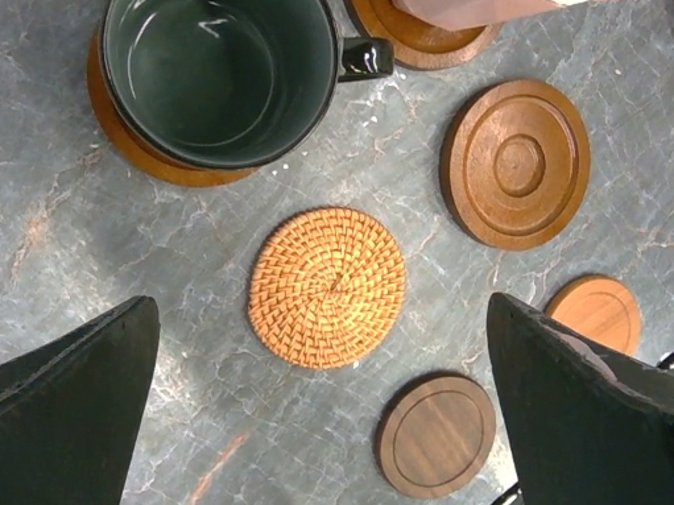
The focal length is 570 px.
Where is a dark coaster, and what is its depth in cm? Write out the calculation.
Position in the image: (513, 177)
Edge pixels: (515, 82), (515, 249)
Apparent size = 249 - 82 = 167 px
True size ~ 10.7 cm
Distance = focal length * true size / apparent size = 570 * 10.7 / 167 = 36.5 cm
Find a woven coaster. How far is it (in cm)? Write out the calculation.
Position in the image: (331, 276)
Edge pixels: (327, 208), (327, 368)
Apparent size = 368 - 208 = 160 px
True size ~ 9.8 cm
Distance = focal length * true size / apparent size = 570 * 9.8 / 160 = 34.9 cm
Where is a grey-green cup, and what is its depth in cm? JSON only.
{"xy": [226, 58], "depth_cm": 29.7}
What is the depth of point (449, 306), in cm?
37.7
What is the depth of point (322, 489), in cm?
36.8
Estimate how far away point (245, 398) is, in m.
0.342
